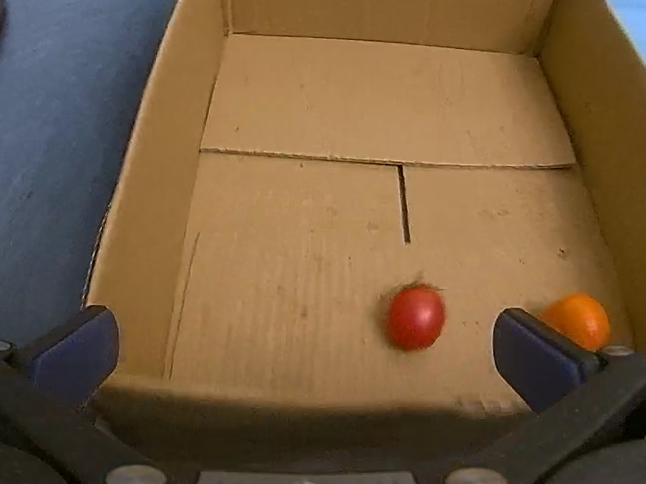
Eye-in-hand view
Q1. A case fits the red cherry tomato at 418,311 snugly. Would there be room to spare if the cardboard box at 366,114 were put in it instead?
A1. no

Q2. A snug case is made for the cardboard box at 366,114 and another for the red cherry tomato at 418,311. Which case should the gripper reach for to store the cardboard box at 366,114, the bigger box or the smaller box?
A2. the bigger box

